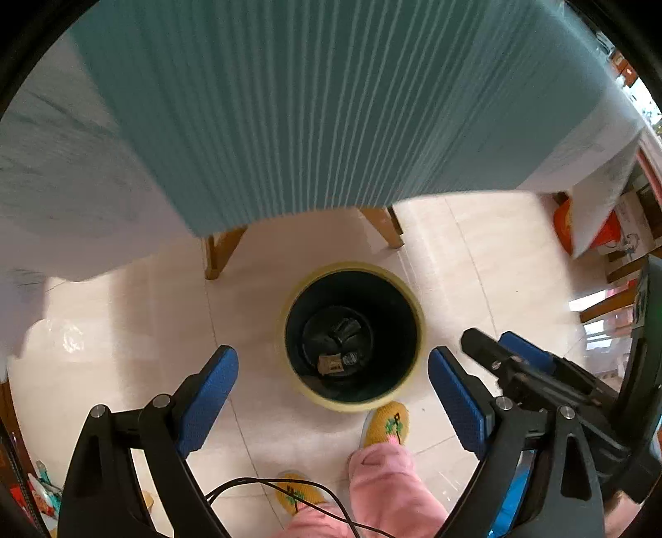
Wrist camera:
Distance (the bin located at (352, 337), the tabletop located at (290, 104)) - 54.4 centimeters.
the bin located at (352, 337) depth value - 57.4 centimeters.
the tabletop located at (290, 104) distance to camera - 6.7 centimeters.
